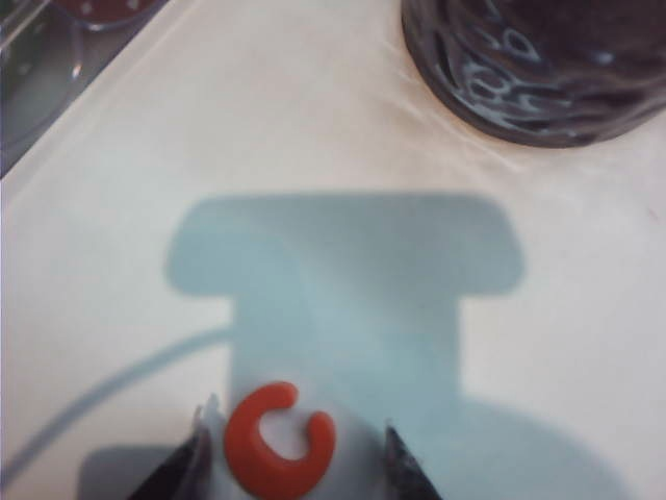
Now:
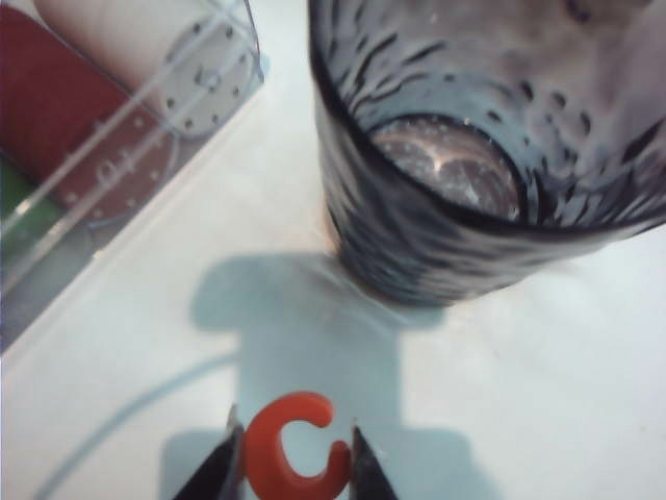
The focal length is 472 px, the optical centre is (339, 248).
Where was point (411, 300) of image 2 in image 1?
[534, 129]
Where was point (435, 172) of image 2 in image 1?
out of view
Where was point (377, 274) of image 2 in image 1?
[496, 70]
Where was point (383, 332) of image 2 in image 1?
[485, 184]
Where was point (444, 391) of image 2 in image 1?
[574, 263]
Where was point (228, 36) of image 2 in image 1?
out of view
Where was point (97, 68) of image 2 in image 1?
out of view
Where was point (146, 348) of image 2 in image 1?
[162, 205]
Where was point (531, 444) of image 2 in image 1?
out of view
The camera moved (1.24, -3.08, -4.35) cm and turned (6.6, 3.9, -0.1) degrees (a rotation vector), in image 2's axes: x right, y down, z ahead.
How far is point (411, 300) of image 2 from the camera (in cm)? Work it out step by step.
In image 1: (534, 129)
Lens distortion: small
Without the rotation = (534, 129) rotated by (-6.6, -3.9, 0.1) degrees = (494, 188)
Disparity in y = 188 - 300 = -112 px
Pixels from centre = 188 - 248 = -60 px
Depth = (focal length * move down - pixels from centre * move ahead) / disparity = (472 * (-3.08) - (-60) * (-4.35)) / (-112) = (-1453.76 - 261) / (-112) = -1714.76 / (-112) = 15.3 cm
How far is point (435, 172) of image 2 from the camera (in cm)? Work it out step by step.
In image 1: out of view, so can't triangulate
Estimated depth: about 17.3 cm
